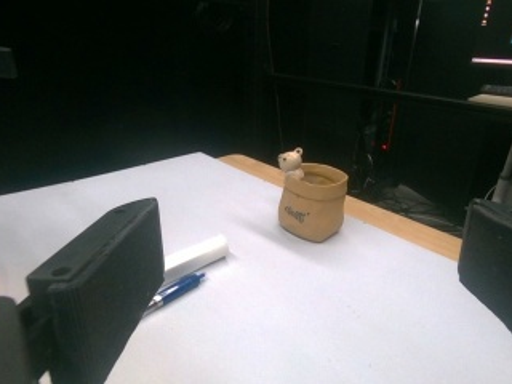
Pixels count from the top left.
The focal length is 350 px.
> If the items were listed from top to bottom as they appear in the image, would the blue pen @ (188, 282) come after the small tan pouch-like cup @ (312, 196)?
Yes
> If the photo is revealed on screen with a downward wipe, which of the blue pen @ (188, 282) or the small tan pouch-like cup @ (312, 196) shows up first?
The small tan pouch-like cup
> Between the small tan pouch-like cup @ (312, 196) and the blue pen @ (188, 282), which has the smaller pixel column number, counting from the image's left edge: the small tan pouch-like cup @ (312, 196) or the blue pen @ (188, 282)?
The blue pen
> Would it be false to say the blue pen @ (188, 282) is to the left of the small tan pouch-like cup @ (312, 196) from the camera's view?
No
